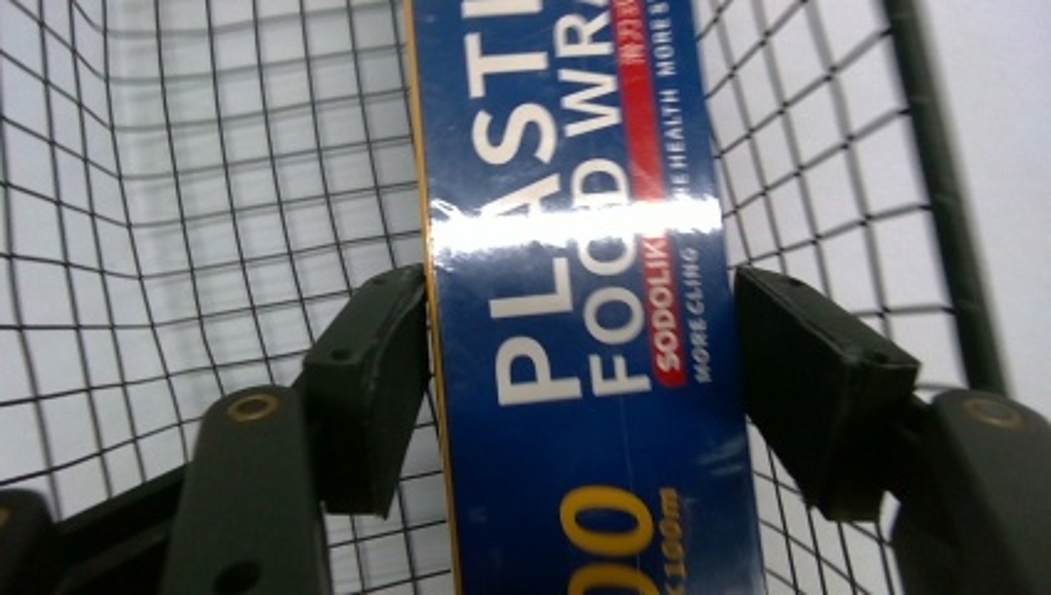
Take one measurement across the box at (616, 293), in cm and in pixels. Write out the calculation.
Physical span ≈ 4.4 cm
Endpoints: (433, 311), (727, 283)
Span in pixels = sqrt((727 - 433)^2 + (311 - 283)^2) = 295 px
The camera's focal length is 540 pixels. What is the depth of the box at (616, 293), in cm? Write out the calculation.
Distance from the camera = focal length * physical span / span in pixels = 540 * 4.4 / 295 = 8.1 cm
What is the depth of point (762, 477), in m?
0.152
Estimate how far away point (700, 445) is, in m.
0.078
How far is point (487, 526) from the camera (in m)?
0.076
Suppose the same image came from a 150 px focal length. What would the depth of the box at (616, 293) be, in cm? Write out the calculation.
Distance from the camera = focal length * physical span / span in pixels = 150 * 4.4 / 295 = 2.2 cm
